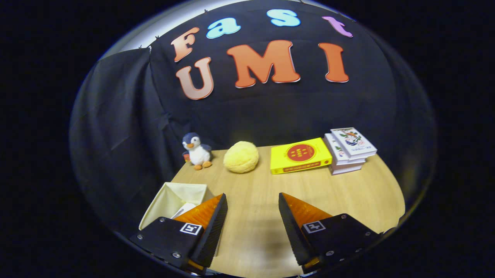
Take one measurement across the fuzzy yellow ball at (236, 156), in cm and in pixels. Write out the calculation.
Real size ≈ 15.8 cm
Opposite edges: (224, 154), (258, 160)
Size in pixels = √((258 − 224)² + (160 − 154)²) = 35 px
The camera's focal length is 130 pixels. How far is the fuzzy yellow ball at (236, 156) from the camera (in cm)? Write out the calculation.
Depth = focal length × real size / size in pixels = 130 × 15.8 / 35 = 58.7 cm
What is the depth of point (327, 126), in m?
0.672
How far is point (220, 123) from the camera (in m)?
0.864
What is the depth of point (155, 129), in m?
0.842
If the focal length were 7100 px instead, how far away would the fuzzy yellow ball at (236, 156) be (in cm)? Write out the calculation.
Depth = focal length × real size / size in pixels = 7100 × 15.8 / 35 = 3205.1 cm
